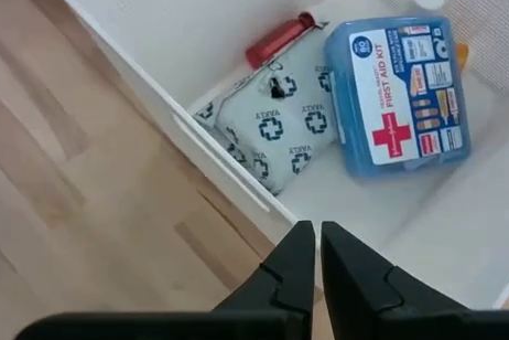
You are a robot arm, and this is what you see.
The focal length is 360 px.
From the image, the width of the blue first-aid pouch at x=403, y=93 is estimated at 13.9 cm.
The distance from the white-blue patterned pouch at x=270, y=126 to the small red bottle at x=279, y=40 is 11.1 cm.
